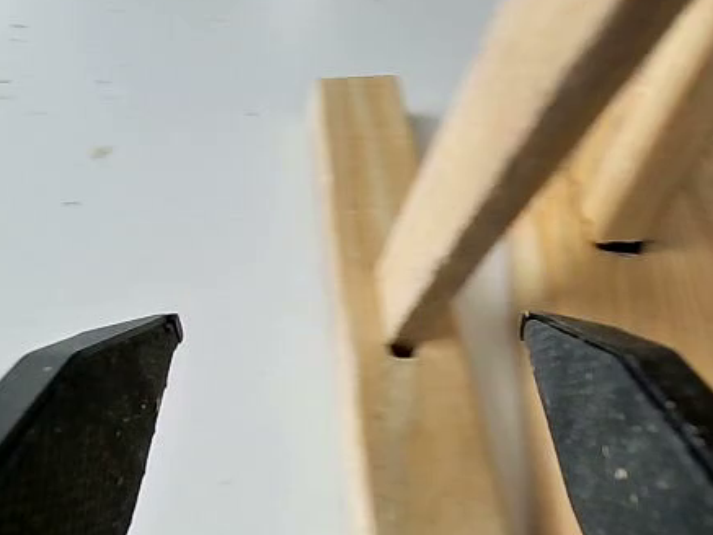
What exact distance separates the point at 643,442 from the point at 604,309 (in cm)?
10.0

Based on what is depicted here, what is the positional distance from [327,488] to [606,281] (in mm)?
107

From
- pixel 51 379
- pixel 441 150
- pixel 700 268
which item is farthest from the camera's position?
pixel 700 268

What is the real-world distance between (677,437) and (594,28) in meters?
0.051

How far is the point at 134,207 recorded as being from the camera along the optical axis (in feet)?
0.562

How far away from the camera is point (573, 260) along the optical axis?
0.535 feet

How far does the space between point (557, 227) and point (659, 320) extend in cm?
4.2

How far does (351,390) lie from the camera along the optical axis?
12.9 centimetres

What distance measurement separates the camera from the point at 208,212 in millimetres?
175

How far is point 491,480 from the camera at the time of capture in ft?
0.387

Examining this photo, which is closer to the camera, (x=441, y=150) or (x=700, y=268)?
(x=441, y=150)

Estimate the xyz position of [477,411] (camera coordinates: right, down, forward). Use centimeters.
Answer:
(3.1, 3.8, 12.8)

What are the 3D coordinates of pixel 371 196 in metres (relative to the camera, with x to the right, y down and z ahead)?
(0.005, -0.024, 0.167)

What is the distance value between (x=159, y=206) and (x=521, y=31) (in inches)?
5.27

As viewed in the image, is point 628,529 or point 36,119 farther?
point 36,119

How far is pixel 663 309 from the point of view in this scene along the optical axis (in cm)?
15.6

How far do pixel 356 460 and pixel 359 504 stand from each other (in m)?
0.010

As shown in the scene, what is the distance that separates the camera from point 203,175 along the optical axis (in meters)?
0.185

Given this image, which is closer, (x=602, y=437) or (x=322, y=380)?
(x=602, y=437)

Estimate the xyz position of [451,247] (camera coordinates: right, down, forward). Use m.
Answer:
(0.020, -0.004, 0.103)

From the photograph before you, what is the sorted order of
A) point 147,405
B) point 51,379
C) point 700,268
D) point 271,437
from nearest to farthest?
point 51,379, point 147,405, point 271,437, point 700,268

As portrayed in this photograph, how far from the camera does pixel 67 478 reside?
6.0cm

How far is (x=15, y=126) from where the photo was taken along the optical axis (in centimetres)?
18.4
